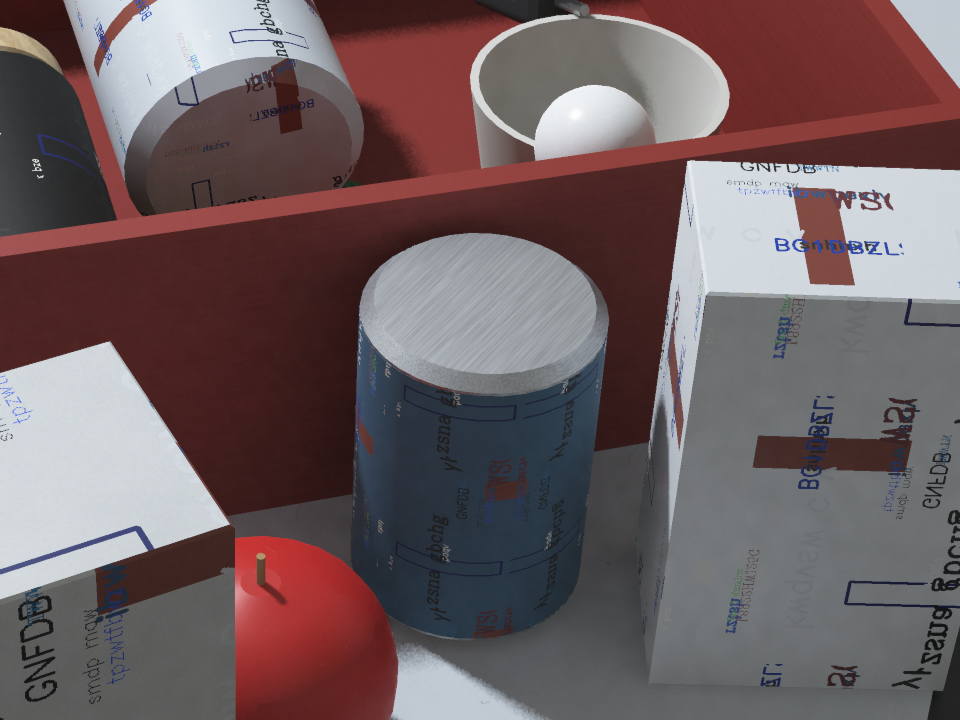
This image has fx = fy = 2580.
### Depth of the box @ (807, 432) from the viewer in cm?
73.2 cm or so.

### distance camera the can @ (475, 433)
Answer in cm.
About 74.7 cm from the camera.

### Checking: how far is point (390, 435) from my camera right now in cm?
Its depth is about 76.2 cm.

